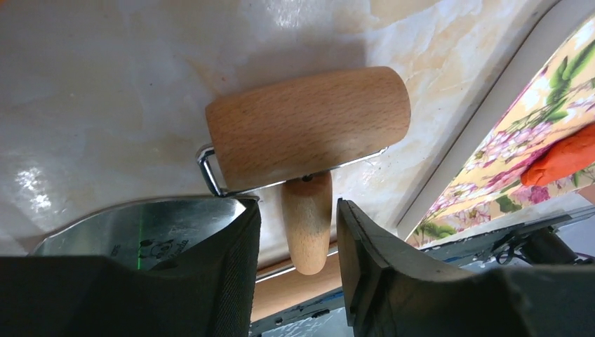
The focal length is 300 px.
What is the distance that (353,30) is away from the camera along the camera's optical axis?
9.5cm

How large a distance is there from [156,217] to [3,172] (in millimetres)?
52

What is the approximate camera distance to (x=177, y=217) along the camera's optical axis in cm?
13.4

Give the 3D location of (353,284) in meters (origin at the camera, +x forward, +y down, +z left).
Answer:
(0.116, 0.045, -0.020)

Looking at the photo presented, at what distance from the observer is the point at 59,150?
0.294ft

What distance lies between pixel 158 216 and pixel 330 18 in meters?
0.10

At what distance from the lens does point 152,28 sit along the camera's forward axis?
7.4cm

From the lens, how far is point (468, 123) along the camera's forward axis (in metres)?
0.17

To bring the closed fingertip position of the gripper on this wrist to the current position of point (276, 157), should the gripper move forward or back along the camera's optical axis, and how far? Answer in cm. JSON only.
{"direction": "back", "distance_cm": 6.2}

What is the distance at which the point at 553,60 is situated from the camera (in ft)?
0.47

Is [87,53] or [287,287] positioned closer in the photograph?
[87,53]

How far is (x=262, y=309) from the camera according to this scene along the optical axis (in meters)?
0.20

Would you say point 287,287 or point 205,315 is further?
point 287,287

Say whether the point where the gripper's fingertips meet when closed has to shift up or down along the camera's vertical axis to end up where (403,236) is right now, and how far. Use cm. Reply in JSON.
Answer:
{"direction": "down", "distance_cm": 3.5}

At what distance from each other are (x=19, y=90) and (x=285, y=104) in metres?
0.07

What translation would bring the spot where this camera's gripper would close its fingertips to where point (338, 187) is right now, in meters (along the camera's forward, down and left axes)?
(0.019, -0.009, -0.020)

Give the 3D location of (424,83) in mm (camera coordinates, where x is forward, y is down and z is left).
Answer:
(127, -36, -51)

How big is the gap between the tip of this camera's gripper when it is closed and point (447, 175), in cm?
9.5

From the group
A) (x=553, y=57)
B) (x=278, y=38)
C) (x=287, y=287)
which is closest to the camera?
(x=278, y=38)

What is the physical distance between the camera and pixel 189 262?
0.242ft

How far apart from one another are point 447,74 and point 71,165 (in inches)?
5.65

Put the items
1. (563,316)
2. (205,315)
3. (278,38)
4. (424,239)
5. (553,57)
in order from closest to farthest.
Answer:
(563,316) < (205,315) < (278,38) < (553,57) < (424,239)

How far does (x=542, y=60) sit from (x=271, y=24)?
11.1 cm

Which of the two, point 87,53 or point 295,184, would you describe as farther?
point 295,184

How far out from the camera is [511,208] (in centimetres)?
30.2

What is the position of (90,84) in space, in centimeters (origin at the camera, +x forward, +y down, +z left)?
(7.8, -2.2, 5.5)
